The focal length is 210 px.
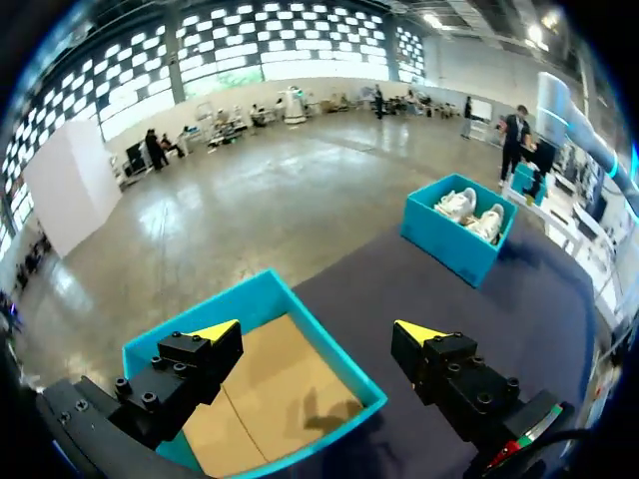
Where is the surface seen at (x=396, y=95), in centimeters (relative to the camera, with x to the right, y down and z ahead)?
(346.1, -653.4, 706.6)

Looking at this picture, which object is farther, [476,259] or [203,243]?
[203,243]

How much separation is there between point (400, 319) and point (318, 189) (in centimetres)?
242.4

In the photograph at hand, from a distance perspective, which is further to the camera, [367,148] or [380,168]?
[367,148]

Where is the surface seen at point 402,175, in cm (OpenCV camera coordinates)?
(128.6, -104.9, 289.1)

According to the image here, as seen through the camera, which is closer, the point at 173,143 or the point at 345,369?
the point at 345,369

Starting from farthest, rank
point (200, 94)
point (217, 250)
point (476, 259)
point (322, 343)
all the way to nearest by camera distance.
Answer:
point (200, 94) → point (217, 250) → point (476, 259) → point (322, 343)

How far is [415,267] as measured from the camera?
1.740ft

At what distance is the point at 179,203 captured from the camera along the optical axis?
2.905 meters

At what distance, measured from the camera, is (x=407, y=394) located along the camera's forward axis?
0.966 feet

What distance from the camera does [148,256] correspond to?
1.918 metres

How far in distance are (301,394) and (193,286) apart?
1.622 metres

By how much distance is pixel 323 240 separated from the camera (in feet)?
6.163

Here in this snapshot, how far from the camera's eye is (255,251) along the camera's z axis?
1844 mm

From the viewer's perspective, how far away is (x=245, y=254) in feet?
5.971

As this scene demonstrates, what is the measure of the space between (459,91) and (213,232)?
9515 mm

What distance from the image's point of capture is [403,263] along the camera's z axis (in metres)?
0.545

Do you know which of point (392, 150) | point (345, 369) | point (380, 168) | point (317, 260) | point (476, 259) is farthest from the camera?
point (392, 150)

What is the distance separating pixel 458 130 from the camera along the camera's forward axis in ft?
18.011

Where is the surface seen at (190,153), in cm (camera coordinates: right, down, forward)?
(-456.6, -327.3, 604.6)

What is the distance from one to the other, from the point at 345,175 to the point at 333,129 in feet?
11.428

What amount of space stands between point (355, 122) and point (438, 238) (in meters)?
7.103

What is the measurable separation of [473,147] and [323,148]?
14.904 ft
